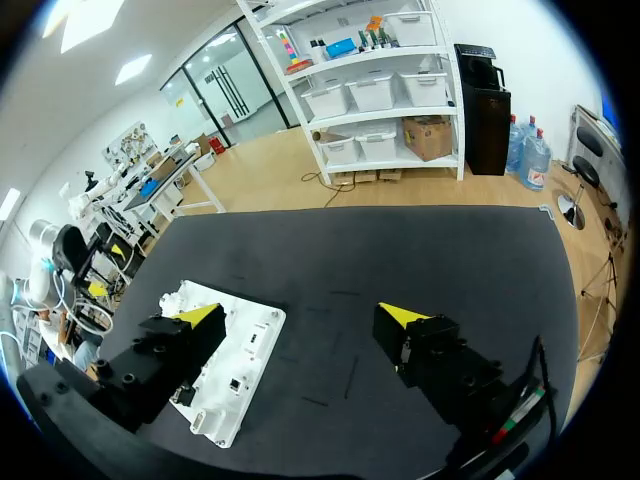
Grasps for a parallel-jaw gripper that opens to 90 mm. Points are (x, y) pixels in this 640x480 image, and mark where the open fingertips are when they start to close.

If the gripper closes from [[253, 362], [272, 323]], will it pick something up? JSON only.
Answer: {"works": true}

